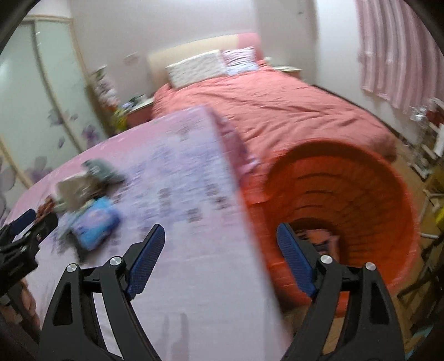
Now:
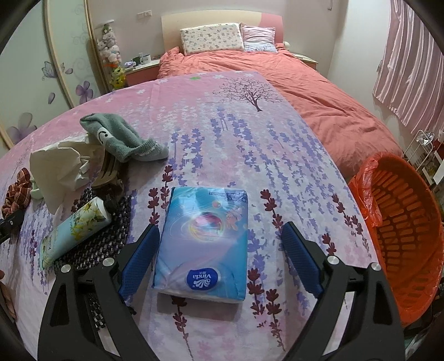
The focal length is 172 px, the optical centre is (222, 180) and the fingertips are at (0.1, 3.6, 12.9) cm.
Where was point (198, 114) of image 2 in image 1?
[149, 150]
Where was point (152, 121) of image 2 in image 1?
[124, 159]
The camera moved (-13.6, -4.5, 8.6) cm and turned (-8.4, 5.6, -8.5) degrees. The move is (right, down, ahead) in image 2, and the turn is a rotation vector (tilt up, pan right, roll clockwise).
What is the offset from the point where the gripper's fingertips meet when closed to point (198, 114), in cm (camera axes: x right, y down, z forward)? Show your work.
Same point in image 1: (149, 150)
Lens distortion: too large to triangulate
Estimated depth: about 20.7 cm
Right of the camera: about -3.0 cm
Down from the camera: about -8.5 cm
From the fingertips = (right, down, depth) - fingertips = (-3.0, -8.5, 20.7) - (0.1, 3.6, 12.9) = (-3.1, -12.1, 7.8) cm
Between the fingers? no
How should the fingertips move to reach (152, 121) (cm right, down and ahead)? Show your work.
Same point in image 1: (124, 159)
Lens distortion: too large to triangulate
Estimated depth: about 20.3 cm
Right of the camera: about -9.2 cm
Down from the camera: about -7.8 cm
From the fingertips = (right, down, depth) - fingertips = (-9.2, -7.8, 20.3) - (0.1, 3.6, 12.9) = (-9.3, -11.4, 7.4) cm
Between the fingers? no
